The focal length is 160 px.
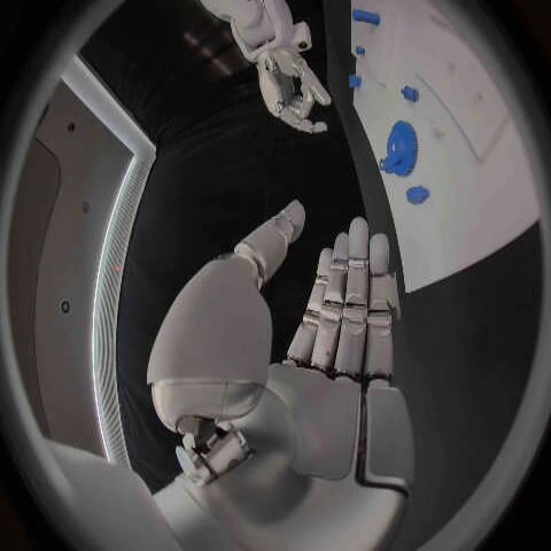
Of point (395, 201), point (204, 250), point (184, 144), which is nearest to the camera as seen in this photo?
point (395, 201)

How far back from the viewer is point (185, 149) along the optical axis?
1.022 m

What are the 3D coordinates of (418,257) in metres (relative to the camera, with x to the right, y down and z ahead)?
(0.172, -0.017, 0.145)

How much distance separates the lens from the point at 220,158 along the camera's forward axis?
0.871 meters

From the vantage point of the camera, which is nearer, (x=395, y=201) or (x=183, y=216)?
(x=395, y=201)

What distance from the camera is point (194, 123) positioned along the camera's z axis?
1.065 m

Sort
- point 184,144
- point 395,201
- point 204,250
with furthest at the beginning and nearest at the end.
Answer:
point 184,144 > point 204,250 > point 395,201

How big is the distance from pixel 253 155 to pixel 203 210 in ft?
1.251

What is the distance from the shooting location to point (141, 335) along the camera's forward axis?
2.345 feet

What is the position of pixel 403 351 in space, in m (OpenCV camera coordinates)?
(0.193, 0.095, 0.183)

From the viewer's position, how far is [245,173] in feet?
2.562

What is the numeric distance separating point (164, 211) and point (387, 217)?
1.224 m

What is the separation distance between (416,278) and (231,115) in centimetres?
143.3

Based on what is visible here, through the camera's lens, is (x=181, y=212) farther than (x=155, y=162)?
No

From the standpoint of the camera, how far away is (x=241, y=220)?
2.330 ft

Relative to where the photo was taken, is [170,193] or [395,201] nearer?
[395,201]

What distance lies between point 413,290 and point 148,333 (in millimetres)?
1127

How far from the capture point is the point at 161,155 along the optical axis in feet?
3.719

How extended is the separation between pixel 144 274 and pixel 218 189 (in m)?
0.673

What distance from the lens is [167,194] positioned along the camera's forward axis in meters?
0.935

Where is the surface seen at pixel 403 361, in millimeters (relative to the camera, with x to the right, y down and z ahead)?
(192, 107, 180)

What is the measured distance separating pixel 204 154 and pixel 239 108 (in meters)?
0.443

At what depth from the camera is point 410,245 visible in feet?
0.520
